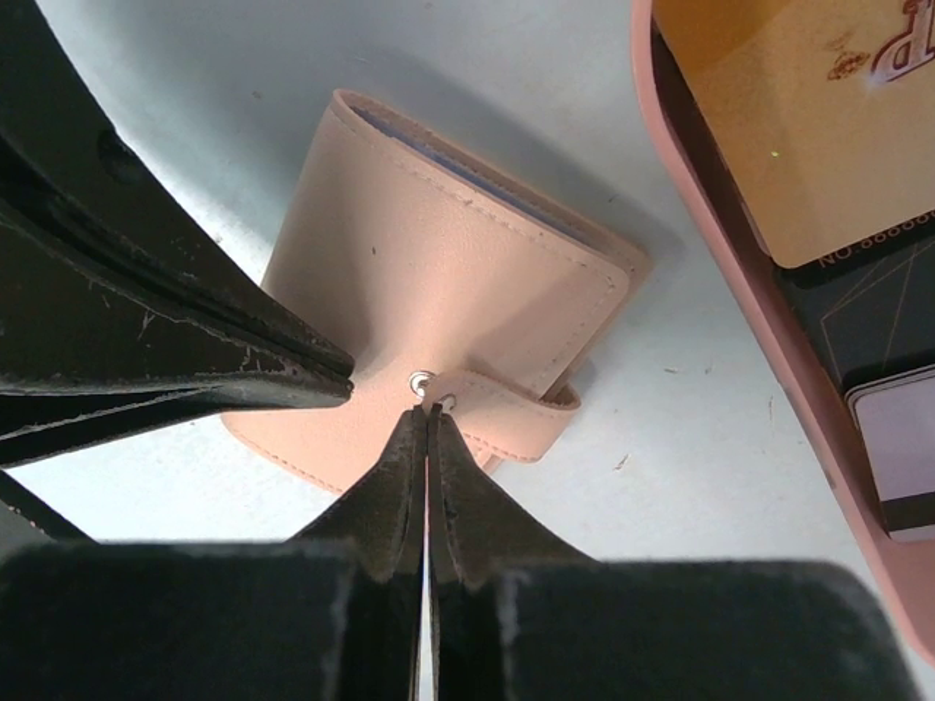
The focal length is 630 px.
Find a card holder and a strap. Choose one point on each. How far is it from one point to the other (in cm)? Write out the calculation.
Card holder: pixel (452, 276), depth ≈ 13.5 cm
Strap: pixel (512, 424), depth ≈ 15.0 cm
Gap across the image ≈ 3.6 cm
Depth gap = 15.0 - 13.5 = 1.5 cm
Straight-line distance = √(gap across the image² + depth gap²) = √(3.6² + 1.5²) = 3.9 cm
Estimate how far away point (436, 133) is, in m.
0.138
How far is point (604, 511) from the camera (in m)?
0.188
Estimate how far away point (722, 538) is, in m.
0.183
